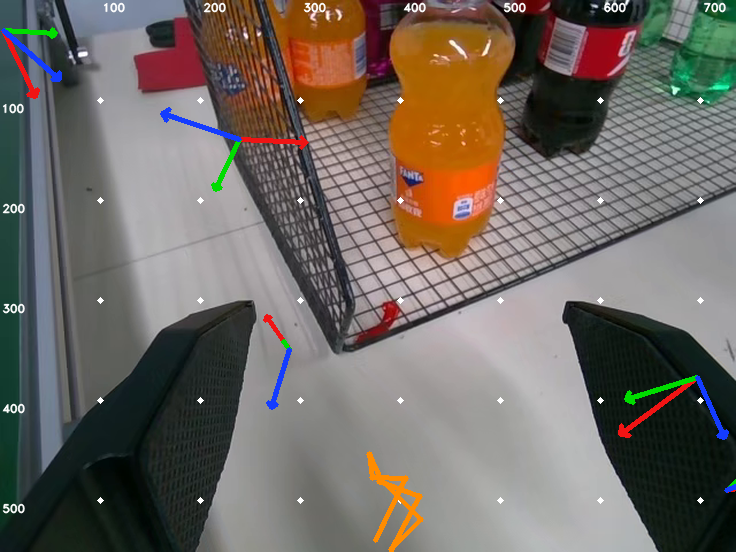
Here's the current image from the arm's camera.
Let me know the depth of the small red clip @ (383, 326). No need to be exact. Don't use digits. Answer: ten inches
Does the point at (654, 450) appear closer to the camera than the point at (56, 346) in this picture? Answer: yes
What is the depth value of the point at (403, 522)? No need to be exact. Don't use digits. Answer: seven inches
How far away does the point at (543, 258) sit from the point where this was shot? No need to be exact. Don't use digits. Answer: eleven inches
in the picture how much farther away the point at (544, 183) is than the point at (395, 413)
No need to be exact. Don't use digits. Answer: five inches
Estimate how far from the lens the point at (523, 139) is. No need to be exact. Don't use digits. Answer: fifteen inches
